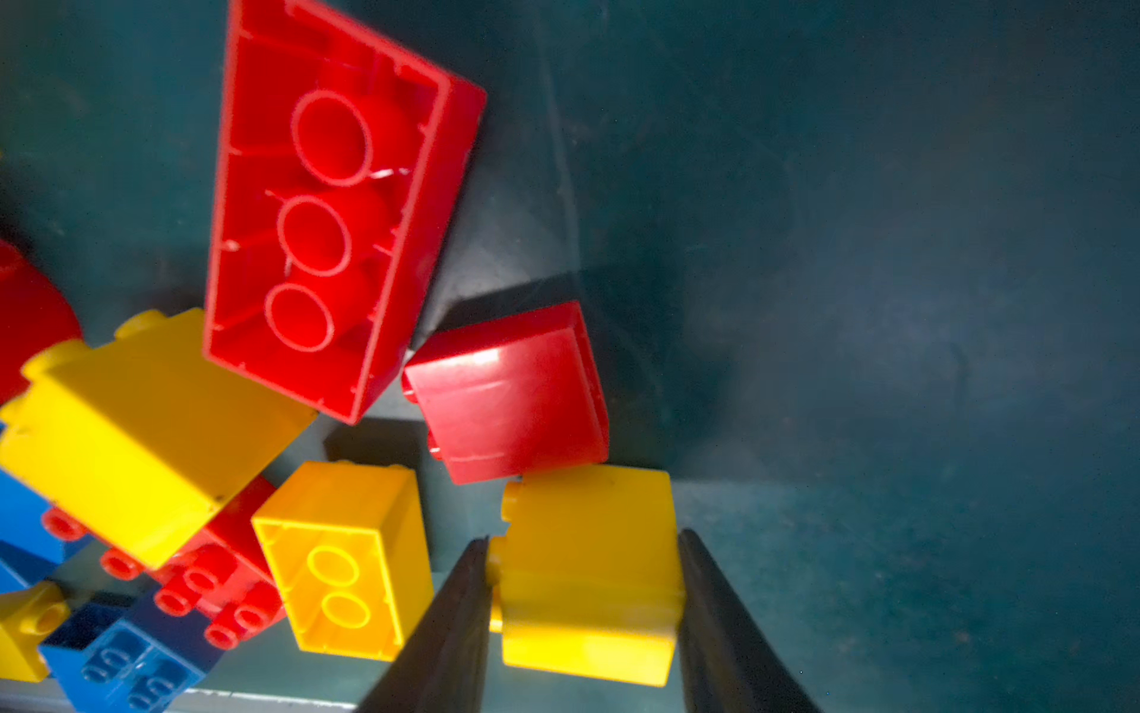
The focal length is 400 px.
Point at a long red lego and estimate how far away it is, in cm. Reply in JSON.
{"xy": [333, 203], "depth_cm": 7.0}
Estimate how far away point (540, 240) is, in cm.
9.0
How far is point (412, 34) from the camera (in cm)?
7.8
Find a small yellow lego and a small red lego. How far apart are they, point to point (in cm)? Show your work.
Small yellow lego: pixel (589, 574), depth ≈ 8.2 cm
Small red lego: pixel (512, 396), depth ≈ 8.9 cm
Gap across the image ≈ 3.7 cm
Depth gap = 8.9 - 8.2 = 0.7 cm
Distance = √(gap across the image² + depth gap²) = √(3.7² + 0.7²) = 3.8 cm
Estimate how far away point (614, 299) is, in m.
0.094
